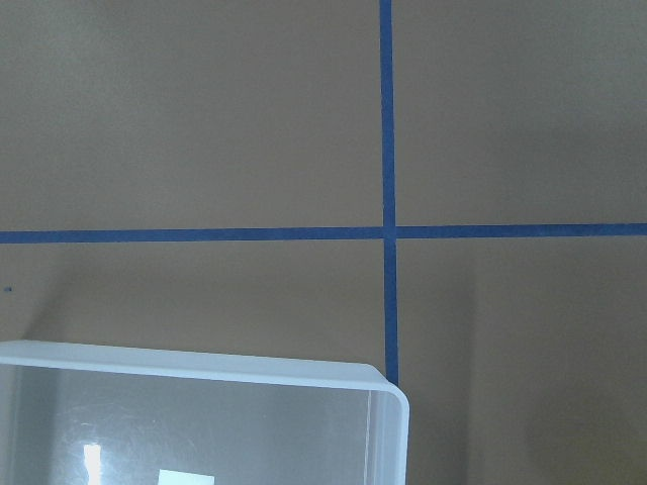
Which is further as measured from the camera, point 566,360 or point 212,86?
point 212,86

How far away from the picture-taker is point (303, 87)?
38.9cm

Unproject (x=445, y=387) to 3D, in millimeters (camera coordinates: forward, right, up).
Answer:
(371, 96, -112)

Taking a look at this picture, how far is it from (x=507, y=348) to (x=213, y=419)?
24.0cm

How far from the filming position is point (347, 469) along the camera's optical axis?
1.215 feet

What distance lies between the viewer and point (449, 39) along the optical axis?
385 millimetres

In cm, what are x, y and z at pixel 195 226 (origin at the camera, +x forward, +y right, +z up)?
(38.7, -10.6, 1.5)

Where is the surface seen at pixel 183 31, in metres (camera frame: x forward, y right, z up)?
(0.396, -0.118, 0.180)

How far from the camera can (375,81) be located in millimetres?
386

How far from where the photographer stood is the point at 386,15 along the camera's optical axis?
38.9cm

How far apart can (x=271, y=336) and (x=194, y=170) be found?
5.96 inches

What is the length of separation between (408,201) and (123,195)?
23.6 centimetres

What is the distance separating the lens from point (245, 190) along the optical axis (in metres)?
0.39

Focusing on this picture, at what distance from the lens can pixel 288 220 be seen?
15.11 inches

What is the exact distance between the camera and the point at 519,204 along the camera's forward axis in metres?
0.38

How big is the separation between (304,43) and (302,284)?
0.654 feet

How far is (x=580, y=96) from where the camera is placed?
377 mm

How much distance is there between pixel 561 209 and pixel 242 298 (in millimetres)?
265

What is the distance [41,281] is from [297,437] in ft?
0.81

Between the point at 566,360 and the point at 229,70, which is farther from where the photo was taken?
the point at 229,70
